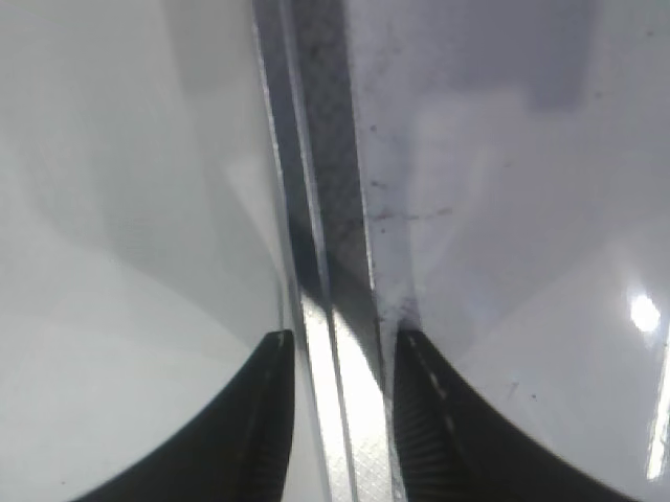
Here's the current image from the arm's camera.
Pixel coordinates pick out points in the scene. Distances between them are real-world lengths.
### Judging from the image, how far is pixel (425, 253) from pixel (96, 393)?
8.7 centimeters

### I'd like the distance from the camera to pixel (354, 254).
11.8 centimeters

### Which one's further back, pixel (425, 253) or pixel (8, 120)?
pixel (425, 253)

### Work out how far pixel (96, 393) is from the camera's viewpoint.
12.7 centimeters

